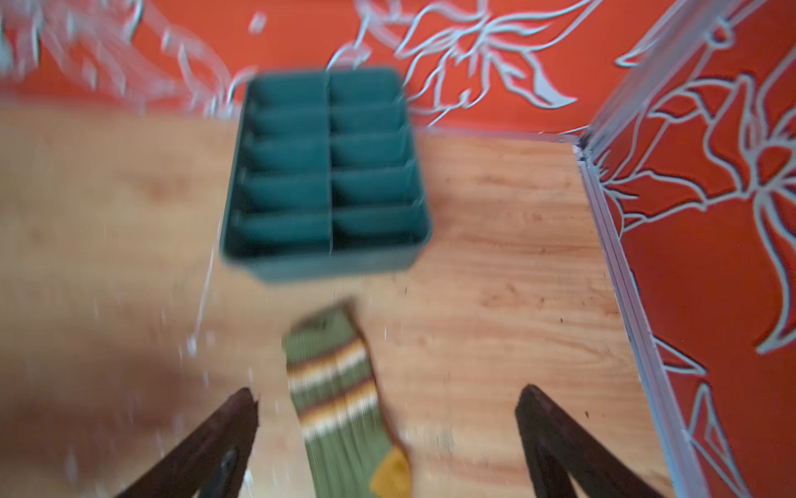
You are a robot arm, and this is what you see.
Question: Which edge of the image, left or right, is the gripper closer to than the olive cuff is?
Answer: right

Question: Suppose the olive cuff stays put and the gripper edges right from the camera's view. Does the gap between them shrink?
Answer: no

